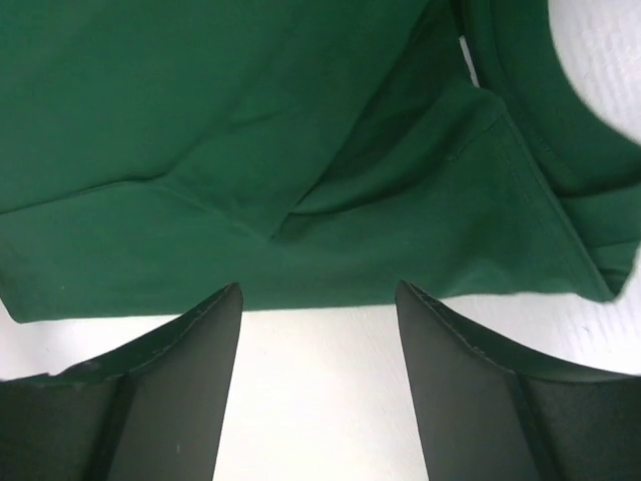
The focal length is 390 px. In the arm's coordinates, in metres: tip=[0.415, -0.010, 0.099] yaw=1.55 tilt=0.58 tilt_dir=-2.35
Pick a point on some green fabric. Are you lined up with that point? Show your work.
Green fabric: pixel (305, 150)
Going straight down, the gripper lands at: (386, 218)
Error right in the image ≈ -0.053 m
Error up in the image ≈ 0.029 m
Image right, in the arm's axes = (cos(yaw), sin(yaw)) = (cos(1.55), sin(1.55)) = (0.021, 1.000)
Image up, in the arm's axes = (-sin(yaw), cos(yaw)) = (-1.000, 0.021)
Move = error right × image right + error up × image up = -0.053 × (0.021, 1.000) + 0.029 × (-1.000, 0.021) = (-0.030, -0.052) m
Goal = tip + move = (0.415, -0.010) + (-0.030, -0.052) = (0.385, -0.062) m
Distance to move = √((-0.030)² + (-0.052)²) = 0.060 m
Lined up (within 0.02 m)? 0.060 ≥ 0.02, so no
